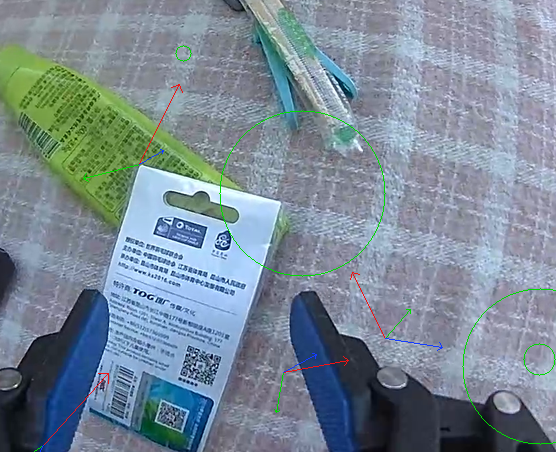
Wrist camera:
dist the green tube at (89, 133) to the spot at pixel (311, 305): 4.4 inches
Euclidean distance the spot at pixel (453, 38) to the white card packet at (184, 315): 6.2 inches
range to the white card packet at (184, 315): 5.5 inches
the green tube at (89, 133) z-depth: 6.0 inches
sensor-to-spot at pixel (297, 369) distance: 5.9 inches
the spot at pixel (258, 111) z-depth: 6.3 inches
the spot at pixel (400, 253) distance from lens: 5.9 inches
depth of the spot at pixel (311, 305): 4.3 inches
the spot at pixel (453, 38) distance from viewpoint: 6.2 inches
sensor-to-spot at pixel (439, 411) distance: 3.1 inches
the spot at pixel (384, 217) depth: 6.0 inches
